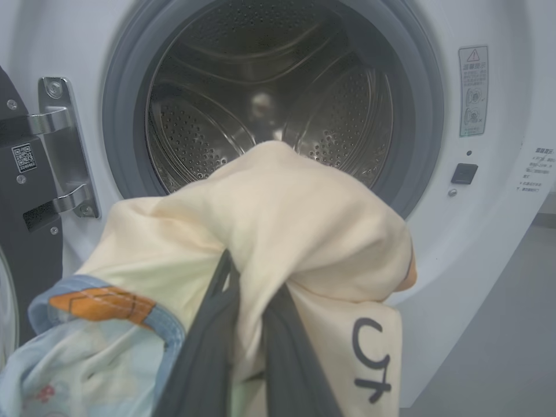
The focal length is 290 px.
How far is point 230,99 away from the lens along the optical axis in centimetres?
55.5

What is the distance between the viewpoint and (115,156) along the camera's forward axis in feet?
0.86

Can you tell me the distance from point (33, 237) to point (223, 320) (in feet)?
0.80

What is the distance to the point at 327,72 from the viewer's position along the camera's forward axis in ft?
1.80

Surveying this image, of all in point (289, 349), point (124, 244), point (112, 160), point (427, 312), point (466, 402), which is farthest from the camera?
point (466, 402)

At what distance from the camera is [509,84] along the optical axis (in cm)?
25.9

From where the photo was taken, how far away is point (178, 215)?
9.6 cm

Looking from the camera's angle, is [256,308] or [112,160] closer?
[256,308]

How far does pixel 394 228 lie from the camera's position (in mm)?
102

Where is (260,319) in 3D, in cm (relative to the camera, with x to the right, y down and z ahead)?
(-0.5, 2.9, 7.3)

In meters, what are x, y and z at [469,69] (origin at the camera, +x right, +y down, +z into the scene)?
(0.168, -0.122, 0.254)

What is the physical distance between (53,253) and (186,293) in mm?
230

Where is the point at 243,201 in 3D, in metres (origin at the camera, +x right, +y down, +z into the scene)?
(-0.010, -0.002, 0.085)

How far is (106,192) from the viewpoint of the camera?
28.0 centimetres

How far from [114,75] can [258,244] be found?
23.5 centimetres

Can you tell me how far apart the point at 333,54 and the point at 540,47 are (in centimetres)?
35.5

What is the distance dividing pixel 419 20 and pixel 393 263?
0.738ft

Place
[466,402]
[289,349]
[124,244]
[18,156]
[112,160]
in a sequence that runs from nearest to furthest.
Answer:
[289,349]
[124,244]
[18,156]
[112,160]
[466,402]

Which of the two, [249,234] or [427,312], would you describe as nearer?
[249,234]

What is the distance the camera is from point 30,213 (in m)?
0.21

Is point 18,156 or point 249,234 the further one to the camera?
point 18,156

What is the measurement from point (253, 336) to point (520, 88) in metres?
0.32

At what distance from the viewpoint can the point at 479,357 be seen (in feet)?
2.13
